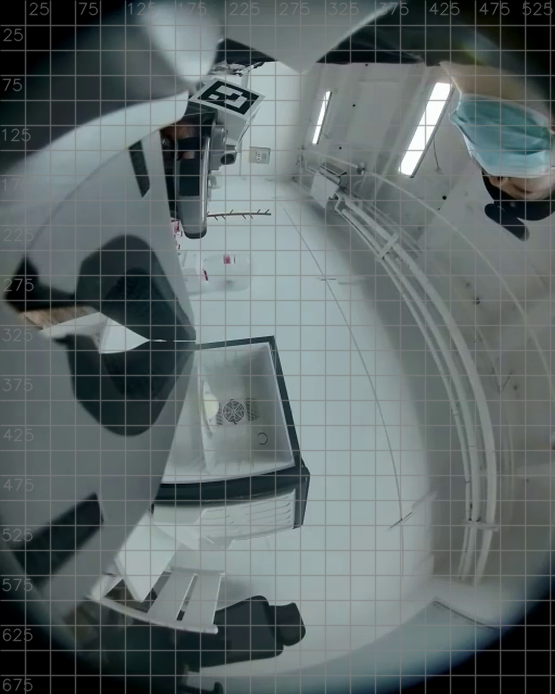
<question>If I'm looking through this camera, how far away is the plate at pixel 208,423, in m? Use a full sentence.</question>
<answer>The distance between the camera and the plate at pixel 208,423 comes out to 0.45 m.</answer>
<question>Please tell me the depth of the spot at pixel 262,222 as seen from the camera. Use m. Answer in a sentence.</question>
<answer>Looking through the camera, the spot at pixel 262,222 is about 2.11 m away.</answer>
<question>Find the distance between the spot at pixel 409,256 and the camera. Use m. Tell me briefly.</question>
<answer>The depth of the spot at pixel 409,256 is 1.23 m.</answer>
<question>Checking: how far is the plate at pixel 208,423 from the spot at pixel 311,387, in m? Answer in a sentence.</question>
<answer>distance from the plate at pixel 208,423 to the spot at pixel 311,387 is roughly 0.87 m</answer>
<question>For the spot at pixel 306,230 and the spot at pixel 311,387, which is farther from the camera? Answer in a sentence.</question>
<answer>Between the spot at pixel 306,230 and the spot at pixel 311,387, the object deeper in the scene is the spot at pixel 306,230.</answer>
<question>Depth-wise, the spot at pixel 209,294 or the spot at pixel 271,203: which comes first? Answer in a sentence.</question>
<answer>Of the spot at pixel 209,294 and the spot at pixel 271,203, the one in front from the camera's view is the spot at pixel 209,294.</answer>
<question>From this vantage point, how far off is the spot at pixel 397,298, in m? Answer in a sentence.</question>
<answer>The camera is separated from the spot at pixel 397,298 by 1.79 m.</answer>
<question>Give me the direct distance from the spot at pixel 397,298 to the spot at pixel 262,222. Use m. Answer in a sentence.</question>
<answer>distance from the spot at pixel 397,298 to the spot at pixel 262,222 is roughly 2.15 m</answer>
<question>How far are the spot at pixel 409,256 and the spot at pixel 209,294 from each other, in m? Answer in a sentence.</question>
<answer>The spot at pixel 209,294 lies at a distance from the spot at pixel 409,256 of about 1.95 m.</answer>
